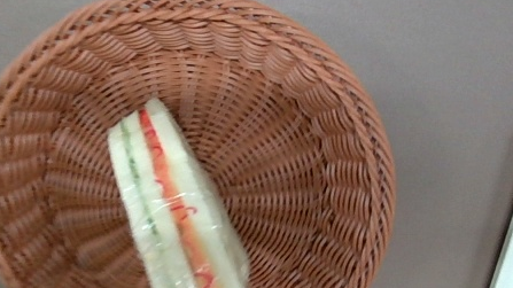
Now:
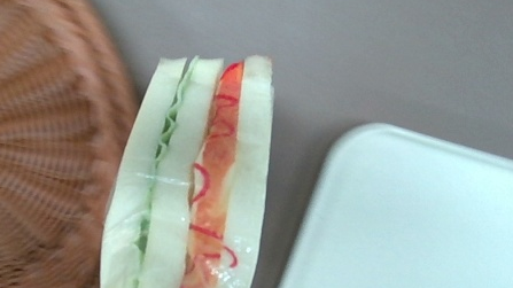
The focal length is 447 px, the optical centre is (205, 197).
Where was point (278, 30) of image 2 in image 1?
[478, 43]
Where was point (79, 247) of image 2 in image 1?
[322, 265]
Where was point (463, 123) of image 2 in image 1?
out of view
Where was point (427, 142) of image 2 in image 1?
out of view
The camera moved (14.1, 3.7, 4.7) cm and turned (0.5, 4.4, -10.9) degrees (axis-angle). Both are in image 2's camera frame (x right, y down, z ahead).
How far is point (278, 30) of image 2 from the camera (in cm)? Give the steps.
In image 1: (478, 43)
Lens distortion: small
Without the rotation = (478, 43) rotated by (-0.5, -4.4, 10.9) degrees = (455, 103)
Shift in x = 455 - 278 = 177 px
Pixels from centre = 455 - 205 = 250 px
Depth = (focal length * move right - pixels from centre * move ahead) / shift = (447 * 14.1 - 250 * 4.7) / 177 = (6302.7 - 1175) / 177 = 5127.7 / 177 = 29.0 cm
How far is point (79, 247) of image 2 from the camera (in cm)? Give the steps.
In image 1: (322, 265)
Lens distortion: small
Without the rotation = (322, 265) rotated by (-0.5, -4.4, 10.9) degrees = (271, 285)
Shift in x = 271 - 79 = 192 px
Pixels from centre = 271 - 205 = 66 px
Depth = (focal length * move right - pixels from centre * move ahead) / shift = (447 * 14.1 - 66 * 4.7) / 192 = (6302.7 - 310.2) / 192 = 5992.5 / 192 = 31.2 cm
